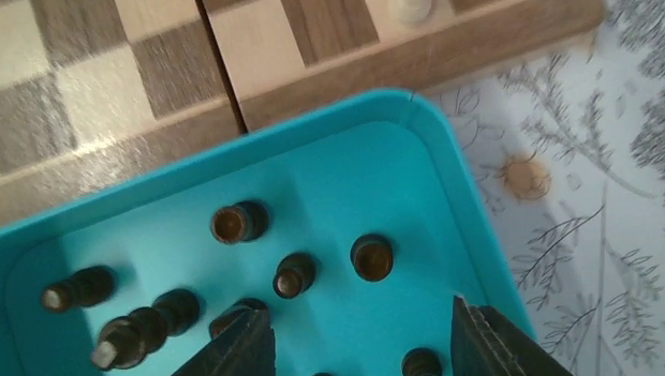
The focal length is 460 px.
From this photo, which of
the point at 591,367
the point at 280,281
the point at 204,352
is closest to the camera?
the point at 204,352

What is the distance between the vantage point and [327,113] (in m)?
0.135

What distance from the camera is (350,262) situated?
0.190 meters

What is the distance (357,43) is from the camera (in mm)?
169

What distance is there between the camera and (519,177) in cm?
19.0

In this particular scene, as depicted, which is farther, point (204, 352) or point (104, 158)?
point (104, 158)

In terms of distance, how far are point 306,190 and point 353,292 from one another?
0.046m

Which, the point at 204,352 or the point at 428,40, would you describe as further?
the point at 428,40

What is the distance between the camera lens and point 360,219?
0.190m

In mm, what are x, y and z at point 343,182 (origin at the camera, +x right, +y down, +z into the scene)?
(5, -2, 191)

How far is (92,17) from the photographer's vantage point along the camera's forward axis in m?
0.175

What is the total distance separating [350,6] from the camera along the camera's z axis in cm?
17.0

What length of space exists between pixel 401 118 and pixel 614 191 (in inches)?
3.84

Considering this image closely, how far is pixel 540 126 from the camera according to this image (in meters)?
0.190

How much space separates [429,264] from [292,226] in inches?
2.29

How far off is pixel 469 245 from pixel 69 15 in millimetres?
175

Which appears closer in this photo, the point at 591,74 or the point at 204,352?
the point at 204,352

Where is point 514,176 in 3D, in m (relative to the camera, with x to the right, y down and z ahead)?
(0.077, -0.005, 0.190)

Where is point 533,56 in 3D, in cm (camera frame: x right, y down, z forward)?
(8.1, -5.3, 17.7)

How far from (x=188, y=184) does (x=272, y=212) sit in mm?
35

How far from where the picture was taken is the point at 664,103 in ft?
0.613

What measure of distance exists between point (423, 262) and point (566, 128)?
0.277 feet

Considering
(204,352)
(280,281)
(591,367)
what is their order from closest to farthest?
(204,352) < (280,281) < (591,367)
